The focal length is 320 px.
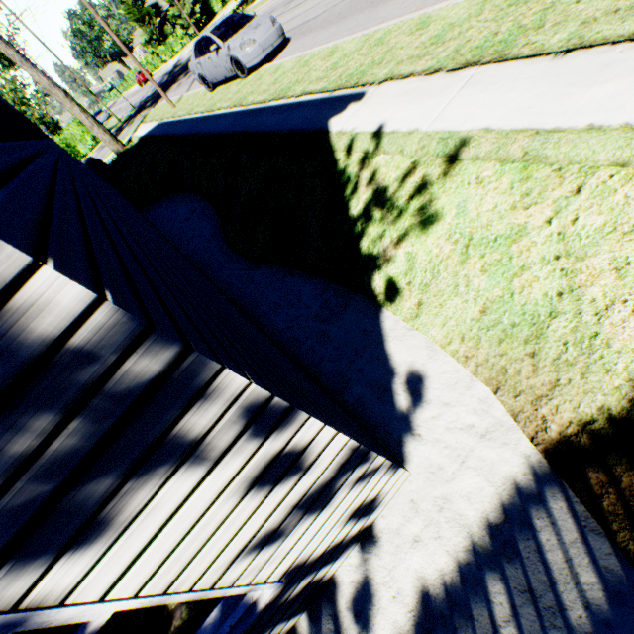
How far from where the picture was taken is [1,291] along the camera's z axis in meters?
0.79

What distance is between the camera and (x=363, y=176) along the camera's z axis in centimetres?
452

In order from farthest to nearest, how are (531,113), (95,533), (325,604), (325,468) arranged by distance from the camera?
1. (531,113)
2. (325,604)
3. (325,468)
4. (95,533)

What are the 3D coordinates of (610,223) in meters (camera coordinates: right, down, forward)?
(2.30, -0.73, 2.48)

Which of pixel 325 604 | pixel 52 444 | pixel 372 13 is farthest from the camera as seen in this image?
pixel 372 13

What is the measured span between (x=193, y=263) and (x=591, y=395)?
7.94m

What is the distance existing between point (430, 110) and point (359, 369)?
3443 mm

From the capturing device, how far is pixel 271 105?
310 inches

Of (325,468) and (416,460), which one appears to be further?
(416,460)

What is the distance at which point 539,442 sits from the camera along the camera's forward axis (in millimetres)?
2619

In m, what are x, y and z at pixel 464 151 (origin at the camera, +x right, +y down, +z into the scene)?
(1.59, -1.80, 3.43)

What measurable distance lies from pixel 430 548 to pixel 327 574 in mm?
943

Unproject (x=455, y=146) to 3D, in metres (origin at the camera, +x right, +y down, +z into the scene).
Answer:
(1.53, -1.89, 3.51)

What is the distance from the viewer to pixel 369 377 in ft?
12.4

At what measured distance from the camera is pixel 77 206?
2.07 metres

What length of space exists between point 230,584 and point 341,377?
236 cm

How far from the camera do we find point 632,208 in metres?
2.40

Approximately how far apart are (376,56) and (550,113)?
4.33 meters

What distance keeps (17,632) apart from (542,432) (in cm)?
740

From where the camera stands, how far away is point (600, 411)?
7.63ft

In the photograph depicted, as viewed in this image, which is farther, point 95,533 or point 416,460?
point 416,460

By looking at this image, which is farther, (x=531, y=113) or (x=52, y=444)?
(x=531, y=113)

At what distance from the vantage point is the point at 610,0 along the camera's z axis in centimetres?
339
